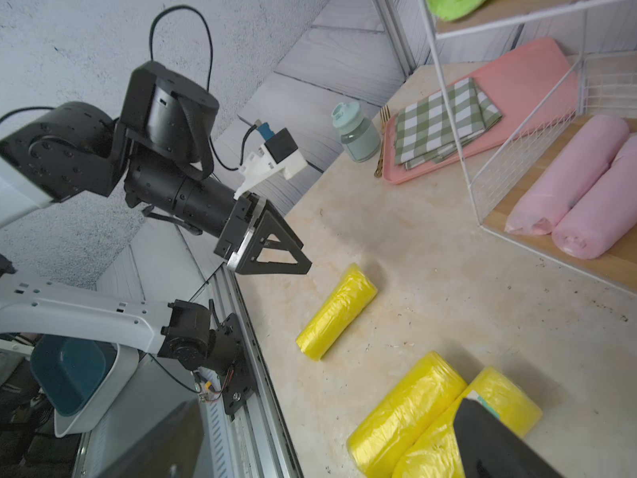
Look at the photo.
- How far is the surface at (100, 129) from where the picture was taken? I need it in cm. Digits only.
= 24.9
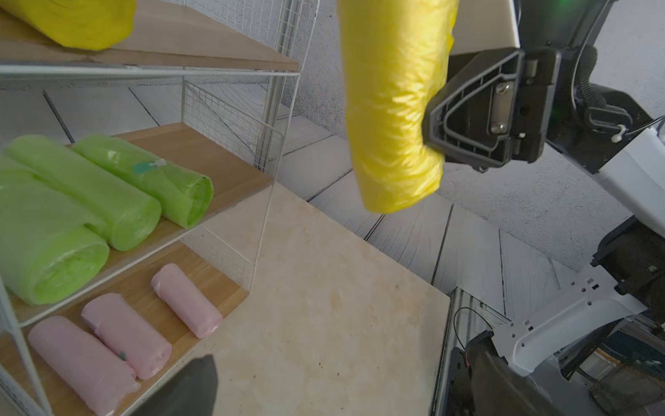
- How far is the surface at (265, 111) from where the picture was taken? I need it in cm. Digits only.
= 85.3
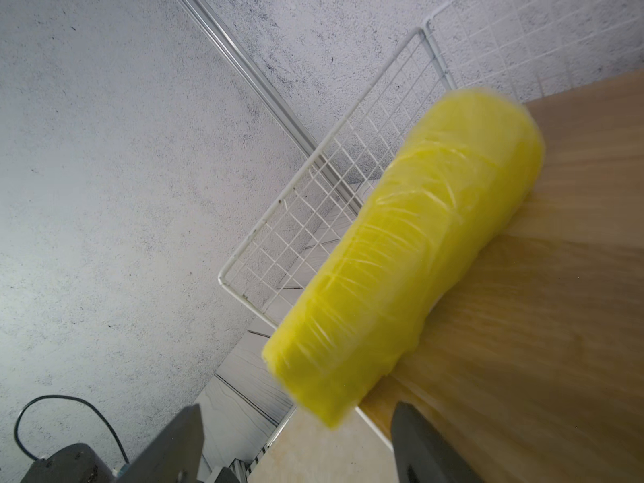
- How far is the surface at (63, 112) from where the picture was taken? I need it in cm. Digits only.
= 45.7
